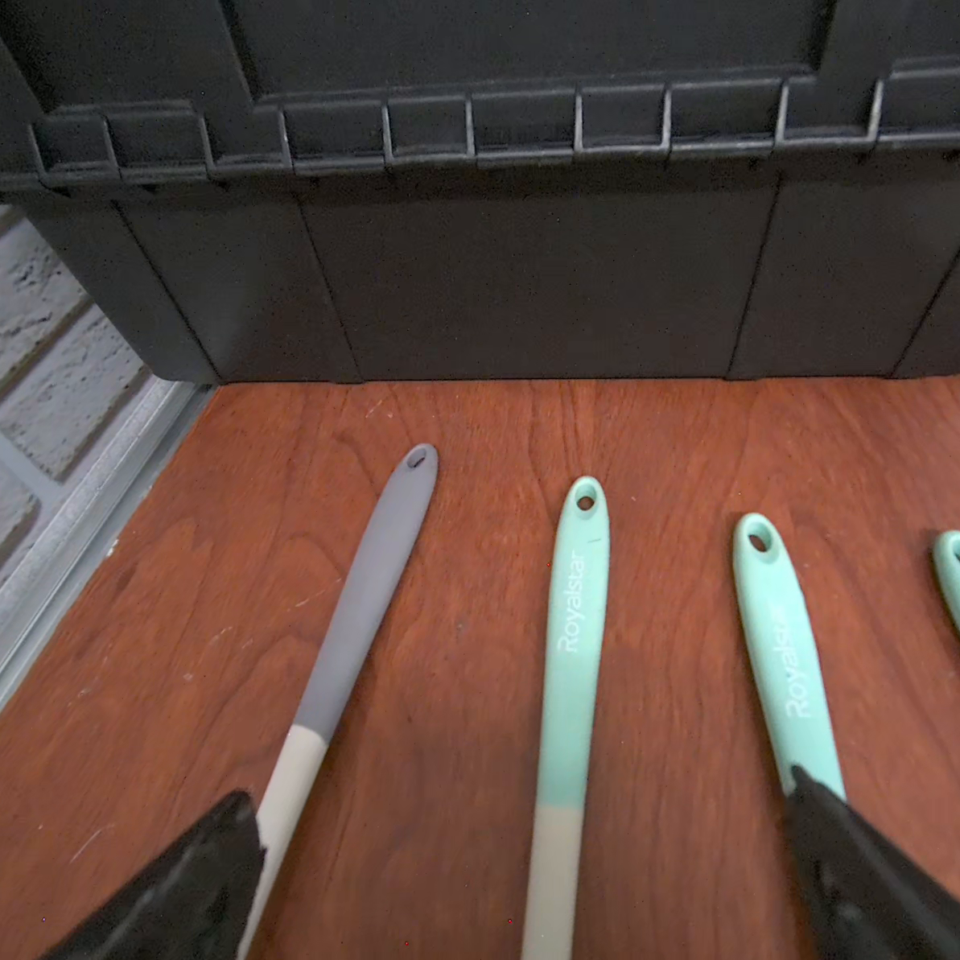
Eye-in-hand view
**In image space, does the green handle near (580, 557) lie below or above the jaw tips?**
In the photo, the green handle near (580, 557) is above the jaw tips.

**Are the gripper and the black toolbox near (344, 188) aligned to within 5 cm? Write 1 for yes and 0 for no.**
0

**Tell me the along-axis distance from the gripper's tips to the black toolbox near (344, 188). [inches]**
Around 5.7 in forward.

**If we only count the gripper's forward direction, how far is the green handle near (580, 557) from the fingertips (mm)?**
94 mm or so.

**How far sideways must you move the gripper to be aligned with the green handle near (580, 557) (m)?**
Estimate: 0.017 m right.

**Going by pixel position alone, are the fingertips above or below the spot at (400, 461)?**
In the 2D image, the fingertips are below the spot at (400, 461).

